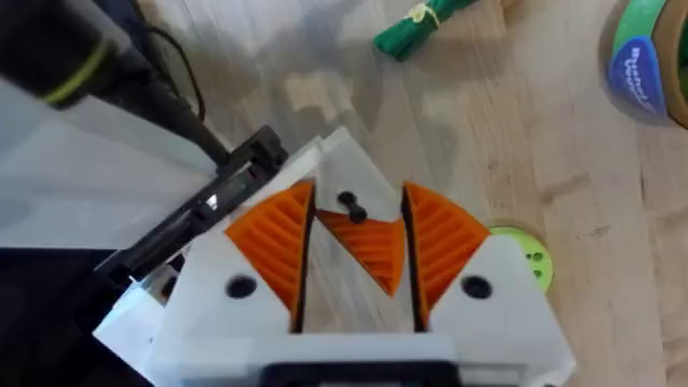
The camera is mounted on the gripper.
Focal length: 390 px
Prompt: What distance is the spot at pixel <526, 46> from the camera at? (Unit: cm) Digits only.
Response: 34

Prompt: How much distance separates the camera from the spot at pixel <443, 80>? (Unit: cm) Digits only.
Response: 35

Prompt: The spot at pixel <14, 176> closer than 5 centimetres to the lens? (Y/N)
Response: N.

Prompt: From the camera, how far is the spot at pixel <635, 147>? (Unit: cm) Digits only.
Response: 36

